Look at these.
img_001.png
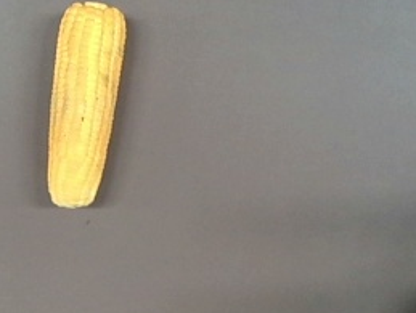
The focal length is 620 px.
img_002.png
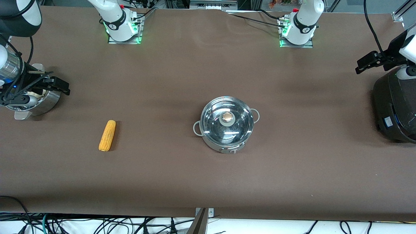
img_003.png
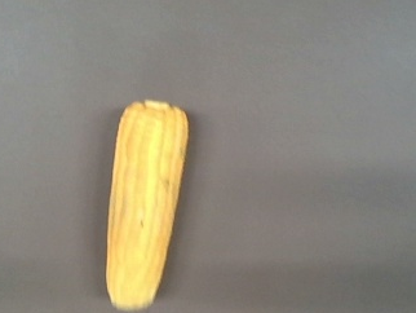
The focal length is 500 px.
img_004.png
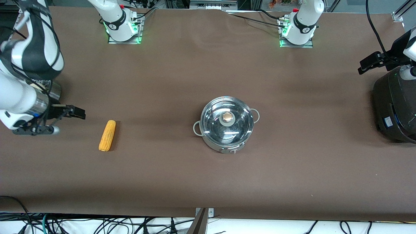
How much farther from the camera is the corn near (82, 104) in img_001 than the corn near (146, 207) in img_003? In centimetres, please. 11.0 centimetres
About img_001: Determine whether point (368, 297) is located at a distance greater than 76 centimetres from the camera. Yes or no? no
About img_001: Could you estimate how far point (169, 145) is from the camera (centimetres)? 51.9 centimetres
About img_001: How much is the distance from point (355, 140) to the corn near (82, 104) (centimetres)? 23.1 centimetres
